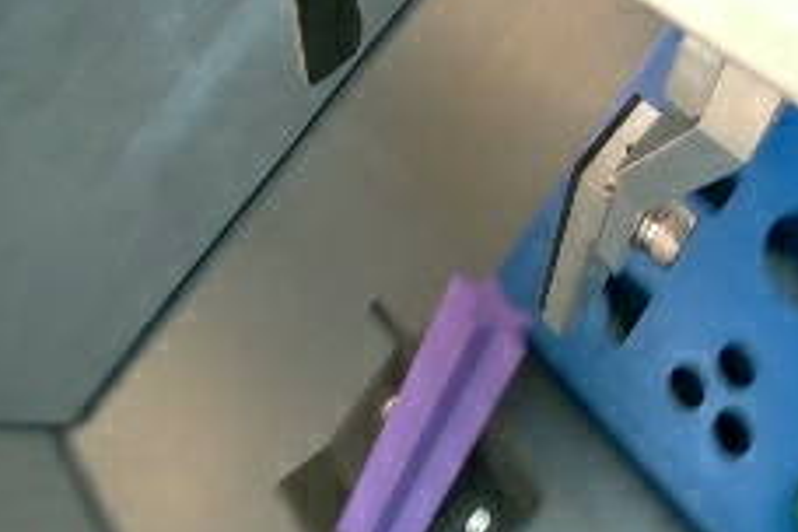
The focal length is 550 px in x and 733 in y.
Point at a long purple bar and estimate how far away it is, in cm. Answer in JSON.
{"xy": [474, 344], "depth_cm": 24.6}
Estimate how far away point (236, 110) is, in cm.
41.1
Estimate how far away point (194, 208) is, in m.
0.414
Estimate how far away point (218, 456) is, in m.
0.385
